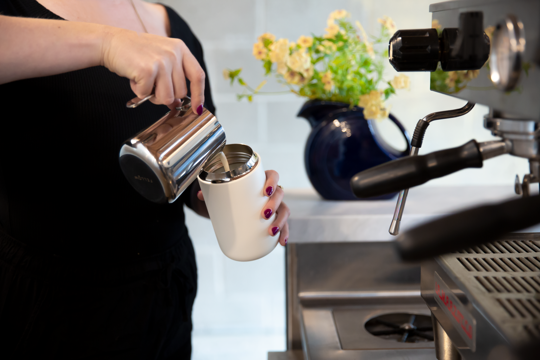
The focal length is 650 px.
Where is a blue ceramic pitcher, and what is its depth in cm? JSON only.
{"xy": [344, 147], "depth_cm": 126.2}
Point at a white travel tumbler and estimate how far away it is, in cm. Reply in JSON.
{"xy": [238, 203], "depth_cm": 77.6}
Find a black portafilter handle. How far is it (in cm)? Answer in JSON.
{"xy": [415, 170], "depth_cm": 58.7}
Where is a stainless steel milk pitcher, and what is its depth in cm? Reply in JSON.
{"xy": [170, 152], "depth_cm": 69.5}
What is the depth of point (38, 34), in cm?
68.1
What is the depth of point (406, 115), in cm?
174.1
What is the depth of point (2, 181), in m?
0.900
